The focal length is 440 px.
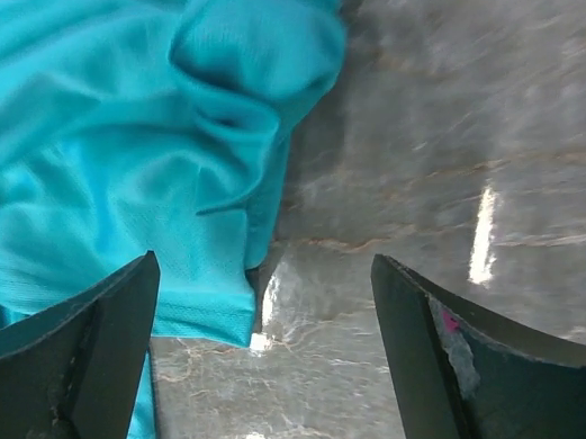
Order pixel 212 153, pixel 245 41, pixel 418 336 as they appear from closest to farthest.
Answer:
pixel 418 336 → pixel 245 41 → pixel 212 153

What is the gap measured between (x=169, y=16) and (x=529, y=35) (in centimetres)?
13.2

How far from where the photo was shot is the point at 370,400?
0.202 meters

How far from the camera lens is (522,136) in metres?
0.169

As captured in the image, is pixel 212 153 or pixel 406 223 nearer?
pixel 212 153

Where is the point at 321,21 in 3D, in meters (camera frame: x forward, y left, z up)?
(0.147, -0.009, 0.067)

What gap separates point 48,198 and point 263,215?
9.9cm

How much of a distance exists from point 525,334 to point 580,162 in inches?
4.38

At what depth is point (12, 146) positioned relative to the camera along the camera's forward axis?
0.177m

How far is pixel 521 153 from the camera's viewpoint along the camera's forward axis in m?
0.170

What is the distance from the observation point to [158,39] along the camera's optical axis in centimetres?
15.7

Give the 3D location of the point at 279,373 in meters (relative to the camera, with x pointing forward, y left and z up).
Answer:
(0.212, 0.007, -0.073)

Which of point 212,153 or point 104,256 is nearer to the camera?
point 212,153

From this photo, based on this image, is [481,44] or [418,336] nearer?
[418,336]

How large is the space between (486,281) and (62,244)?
0.610 feet

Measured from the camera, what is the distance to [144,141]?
6.79 inches

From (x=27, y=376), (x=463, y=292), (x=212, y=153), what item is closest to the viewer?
(x=27, y=376)

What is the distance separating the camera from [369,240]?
0.191 metres

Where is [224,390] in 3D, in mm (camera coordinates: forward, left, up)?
(222, 35, -86)

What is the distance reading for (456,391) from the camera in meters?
0.087

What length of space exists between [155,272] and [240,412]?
110mm

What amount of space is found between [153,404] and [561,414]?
221 millimetres

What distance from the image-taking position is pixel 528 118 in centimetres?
16.8
